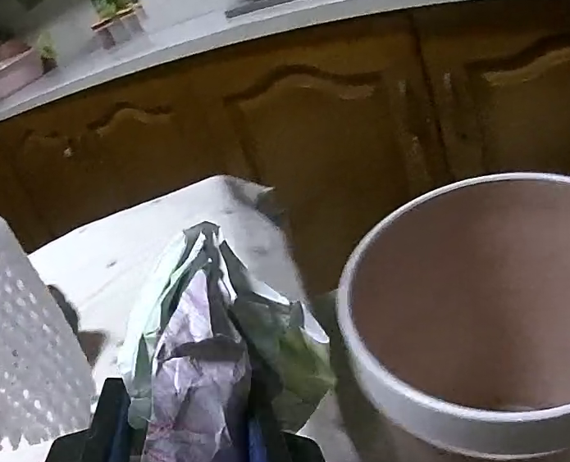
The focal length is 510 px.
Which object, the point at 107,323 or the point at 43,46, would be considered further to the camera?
the point at 43,46

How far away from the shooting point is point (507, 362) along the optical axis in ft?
1.306

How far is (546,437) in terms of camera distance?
18.8 centimetres

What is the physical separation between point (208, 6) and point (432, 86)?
68.1cm

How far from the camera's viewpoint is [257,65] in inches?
32.84

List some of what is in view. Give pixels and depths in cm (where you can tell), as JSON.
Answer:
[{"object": "crumpled multicoloured paper wrapper", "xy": [202, 398], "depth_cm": 9.9}, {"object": "bin", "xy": [508, 405]}]

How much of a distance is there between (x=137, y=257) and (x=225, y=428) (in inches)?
14.76

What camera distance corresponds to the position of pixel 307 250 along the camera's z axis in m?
1.048

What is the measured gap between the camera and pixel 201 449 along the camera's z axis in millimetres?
96

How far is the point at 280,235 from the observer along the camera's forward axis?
462 millimetres

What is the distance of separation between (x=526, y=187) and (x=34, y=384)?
12.90 inches

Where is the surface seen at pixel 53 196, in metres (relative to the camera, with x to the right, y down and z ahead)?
(-0.692, -0.113, 1.415)

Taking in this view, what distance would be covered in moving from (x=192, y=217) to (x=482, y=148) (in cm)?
47.9

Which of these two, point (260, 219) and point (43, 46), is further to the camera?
point (43, 46)

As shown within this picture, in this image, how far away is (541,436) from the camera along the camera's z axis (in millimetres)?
187

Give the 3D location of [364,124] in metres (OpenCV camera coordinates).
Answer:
(0.132, -0.172, 0.803)

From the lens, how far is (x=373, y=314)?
0.314m

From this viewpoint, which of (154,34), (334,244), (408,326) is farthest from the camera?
(154,34)
